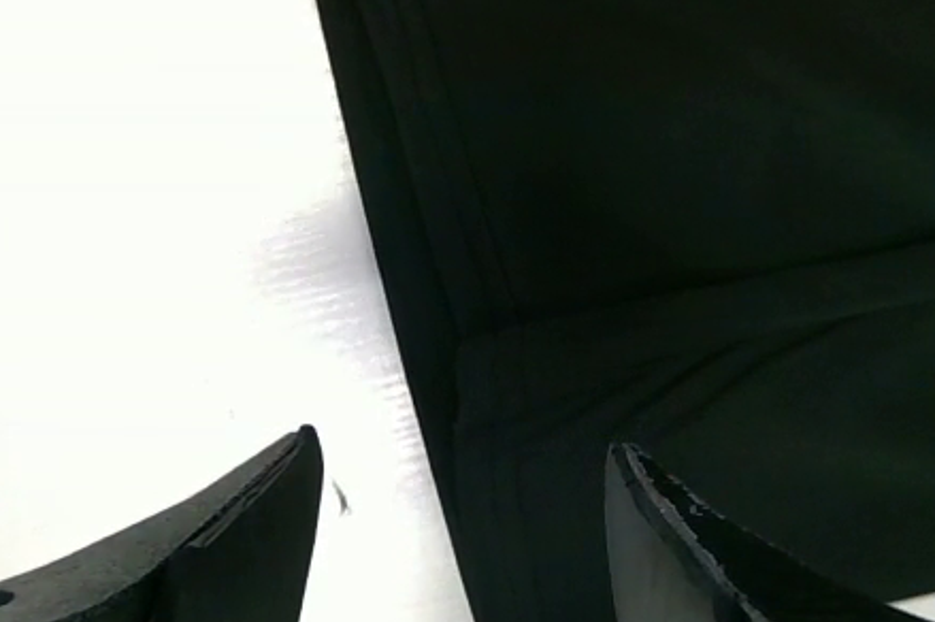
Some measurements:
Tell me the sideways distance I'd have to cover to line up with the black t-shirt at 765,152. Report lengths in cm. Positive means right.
7.6
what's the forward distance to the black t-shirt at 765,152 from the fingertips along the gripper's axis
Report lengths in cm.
10.2
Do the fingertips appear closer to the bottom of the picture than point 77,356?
yes
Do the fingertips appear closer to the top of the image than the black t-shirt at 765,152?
no
